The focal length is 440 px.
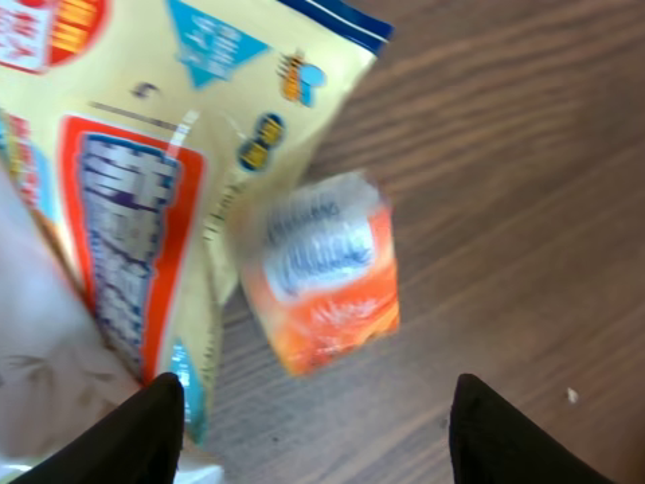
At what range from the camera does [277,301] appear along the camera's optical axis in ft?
0.443

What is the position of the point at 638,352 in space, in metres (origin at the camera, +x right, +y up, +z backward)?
(0.182, -0.064, -0.253)

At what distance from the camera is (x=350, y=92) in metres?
0.179

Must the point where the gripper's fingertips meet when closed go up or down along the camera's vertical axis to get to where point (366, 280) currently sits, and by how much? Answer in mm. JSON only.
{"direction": "up", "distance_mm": 22}

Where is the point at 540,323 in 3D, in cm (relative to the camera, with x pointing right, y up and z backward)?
(11.4, -4.3, -23.0)

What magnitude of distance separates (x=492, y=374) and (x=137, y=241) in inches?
7.44

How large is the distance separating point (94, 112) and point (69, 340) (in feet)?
0.213

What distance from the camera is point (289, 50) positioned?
0.466 ft

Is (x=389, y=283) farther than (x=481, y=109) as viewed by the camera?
No

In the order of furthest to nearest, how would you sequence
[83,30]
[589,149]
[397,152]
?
[589,149] → [397,152] → [83,30]

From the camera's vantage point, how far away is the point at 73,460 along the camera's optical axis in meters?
0.062

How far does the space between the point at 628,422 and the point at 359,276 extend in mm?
236

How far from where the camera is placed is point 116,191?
0.123 meters

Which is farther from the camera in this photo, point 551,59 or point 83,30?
point 551,59

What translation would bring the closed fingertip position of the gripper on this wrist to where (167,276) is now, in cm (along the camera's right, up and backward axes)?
(-4.3, 2.4, -3.3)

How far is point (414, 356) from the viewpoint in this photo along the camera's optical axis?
0.214 metres

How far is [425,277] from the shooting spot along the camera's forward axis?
20.6 centimetres

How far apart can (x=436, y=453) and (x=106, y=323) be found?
18.2 cm

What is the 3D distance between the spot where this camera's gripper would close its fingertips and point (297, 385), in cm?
11.1

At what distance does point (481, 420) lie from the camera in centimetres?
7.6

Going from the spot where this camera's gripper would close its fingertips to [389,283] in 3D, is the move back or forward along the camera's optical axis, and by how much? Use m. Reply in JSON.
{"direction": "forward", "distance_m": 0.044}

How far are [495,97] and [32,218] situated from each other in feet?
0.612

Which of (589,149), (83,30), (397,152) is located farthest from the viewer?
(589,149)

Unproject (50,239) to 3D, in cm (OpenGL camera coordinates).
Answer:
(-8.2, 0.1, -12.9)

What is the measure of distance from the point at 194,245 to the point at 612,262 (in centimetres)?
21.9

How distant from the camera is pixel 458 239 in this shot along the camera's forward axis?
0.207 metres

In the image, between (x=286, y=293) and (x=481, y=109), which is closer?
(x=286, y=293)
